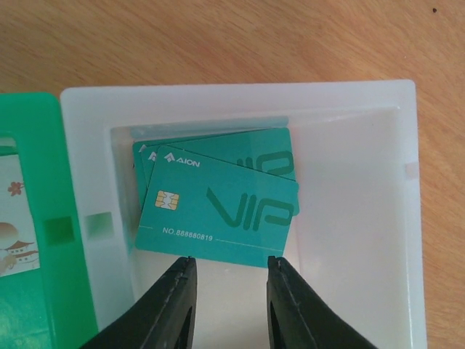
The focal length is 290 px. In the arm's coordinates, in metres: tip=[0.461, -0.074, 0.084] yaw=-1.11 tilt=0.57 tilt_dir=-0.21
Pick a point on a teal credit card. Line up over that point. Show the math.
Teal credit card: pixel (212, 209)
Going straight down, the gripper lands at: (189, 232)
Gap right in the picture ≈ 0.013 m
Gap up in the picture ≈ 0.013 m
Picture right, in the arm's axes = (cos(yaw), sin(yaw)) = (cos(-1.11), sin(-1.11)) = (0.445, -0.896)
Picture up, in the arm's axes = (-sin(yaw), cos(yaw)) = (0.896, 0.445)
Move = gap right · picture right + gap up · picture up = 0.013 · (0.445, -0.896) + 0.013 · (0.896, 0.445) = (0.017, -0.006) m
Goal = tip + move = (0.461, -0.074) + (0.017, -0.006) = (0.478, -0.080) m
Length of the move = √(0.017² + (-0.006)²) = 0.018 m
Lined up before the move (within 0.02 m)? 0.018 < 0.02, so yes
